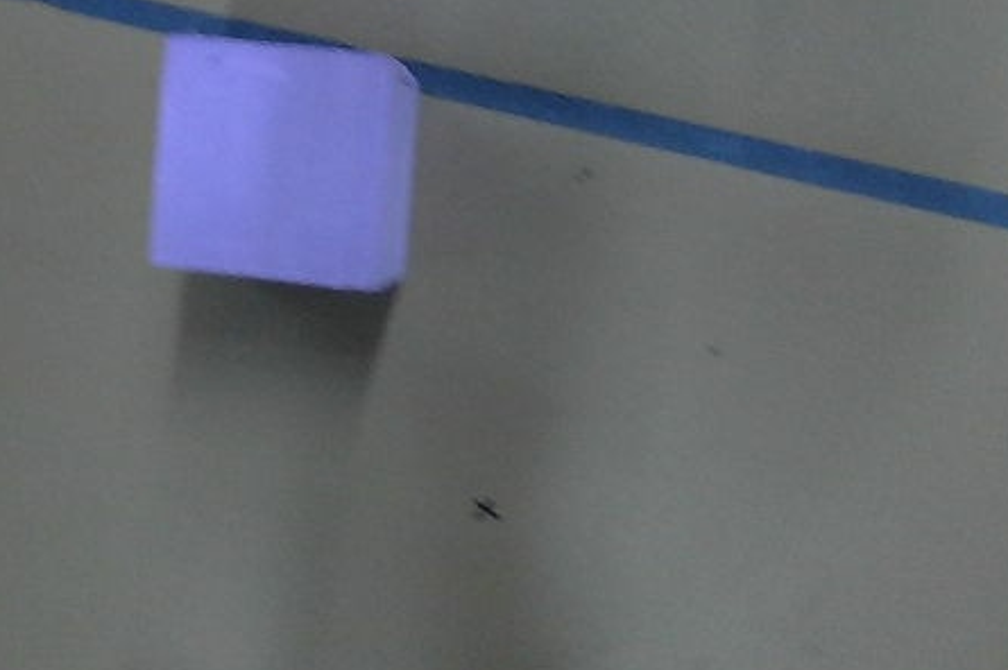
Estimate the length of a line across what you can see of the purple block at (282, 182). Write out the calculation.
True size ≈ 6.0 cm
Opposite edges: (274, 278), (294, 46)
Apparent size = √((294 − 274)² + (278 − 46)²) = 233 px
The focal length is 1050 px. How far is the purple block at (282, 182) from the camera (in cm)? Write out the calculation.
Depth = focal length × true size ÷ apparent size = 1050 × 6.0 ÷ 233 = 27.0 cm
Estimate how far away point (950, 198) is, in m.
0.31
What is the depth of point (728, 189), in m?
0.31
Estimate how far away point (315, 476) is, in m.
0.33
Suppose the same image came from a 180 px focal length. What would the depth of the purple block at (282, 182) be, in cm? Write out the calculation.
Depth = focal length × true size ÷ apparent size = 180 × 6.0 ÷ 233 = 4.6 cm
